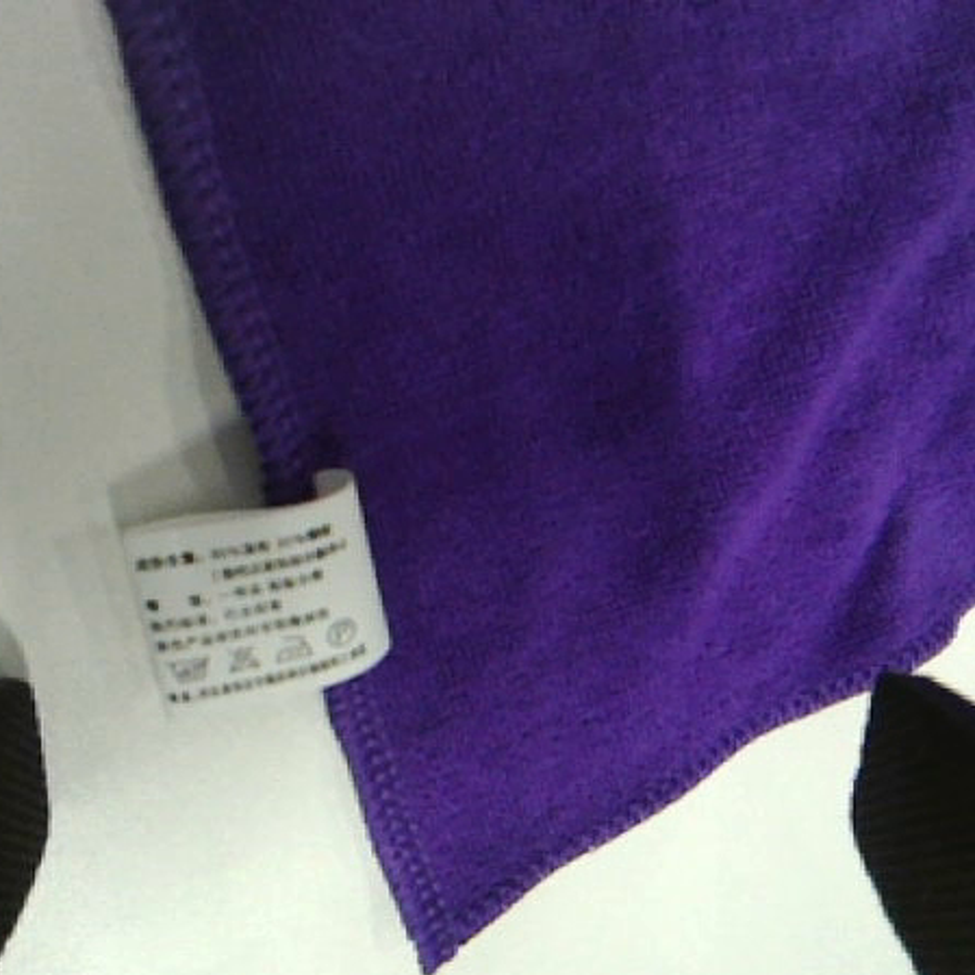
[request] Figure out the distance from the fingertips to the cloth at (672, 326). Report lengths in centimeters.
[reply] 6.6 cm.
